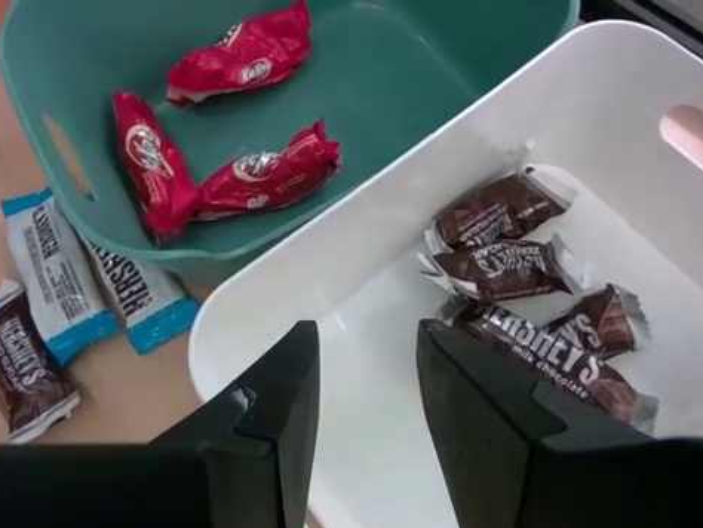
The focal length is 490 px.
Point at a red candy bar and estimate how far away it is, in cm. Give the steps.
Pixel: (263, 49)
Endpoints: (168, 86), (307, 34)
Apparent size = √((307 - 168)² + (86 - 34)²) = 148 px
Real size ≈ 7.7 cm
Depth = focal length · real size / apparent size = 490 · 7.7 / 148 = 25.5 cm
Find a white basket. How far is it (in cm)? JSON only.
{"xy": [671, 236], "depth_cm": 20.7}
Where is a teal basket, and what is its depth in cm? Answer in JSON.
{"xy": [411, 57], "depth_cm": 26.4}
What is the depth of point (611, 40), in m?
0.171
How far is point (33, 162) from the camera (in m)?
0.261
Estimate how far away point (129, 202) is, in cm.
22.3
